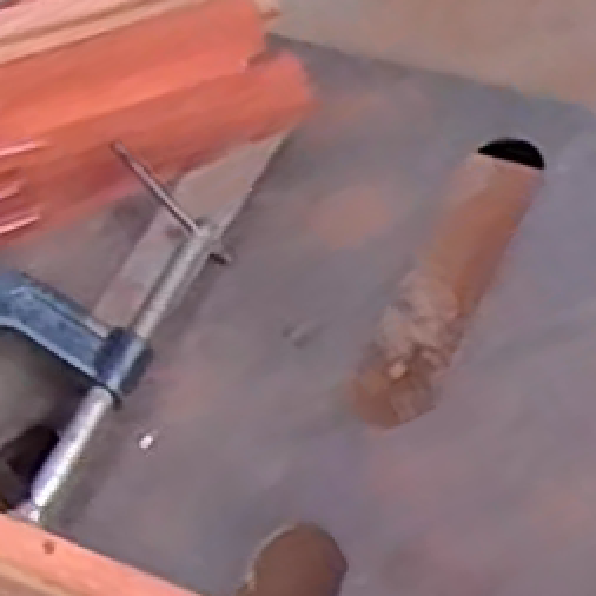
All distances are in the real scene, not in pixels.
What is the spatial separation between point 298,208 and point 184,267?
0.247 ft

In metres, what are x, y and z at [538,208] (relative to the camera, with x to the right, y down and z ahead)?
(0.126, -0.047, 0.718)

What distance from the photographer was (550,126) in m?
0.741

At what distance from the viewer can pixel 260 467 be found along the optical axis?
2.121 feet

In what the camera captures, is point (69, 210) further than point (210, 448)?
Yes

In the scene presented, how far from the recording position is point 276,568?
2.012 feet

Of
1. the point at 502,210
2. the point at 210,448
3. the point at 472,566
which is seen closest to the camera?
the point at 472,566

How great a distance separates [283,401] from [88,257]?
0.152 metres

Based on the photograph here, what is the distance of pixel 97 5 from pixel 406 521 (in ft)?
1.040

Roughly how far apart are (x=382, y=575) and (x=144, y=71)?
0.932ft

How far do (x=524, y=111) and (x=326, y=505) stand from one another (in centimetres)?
25.2

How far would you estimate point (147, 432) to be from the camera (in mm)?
660

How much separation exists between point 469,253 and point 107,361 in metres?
0.191

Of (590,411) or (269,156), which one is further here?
(269,156)

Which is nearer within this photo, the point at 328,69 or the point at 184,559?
the point at 184,559

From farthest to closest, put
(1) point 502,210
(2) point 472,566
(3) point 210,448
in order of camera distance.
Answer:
(1) point 502,210 → (3) point 210,448 → (2) point 472,566

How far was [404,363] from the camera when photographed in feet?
2.155

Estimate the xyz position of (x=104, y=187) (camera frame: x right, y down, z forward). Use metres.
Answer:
(-0.103, -0.059, 0.730)

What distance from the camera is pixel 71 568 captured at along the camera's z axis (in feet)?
1.942

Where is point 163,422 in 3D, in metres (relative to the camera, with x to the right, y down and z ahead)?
(-0.064, 0.059, 0.663)

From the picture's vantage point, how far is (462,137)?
2.436ft

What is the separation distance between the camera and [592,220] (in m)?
0.704

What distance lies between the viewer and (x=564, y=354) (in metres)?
0.652
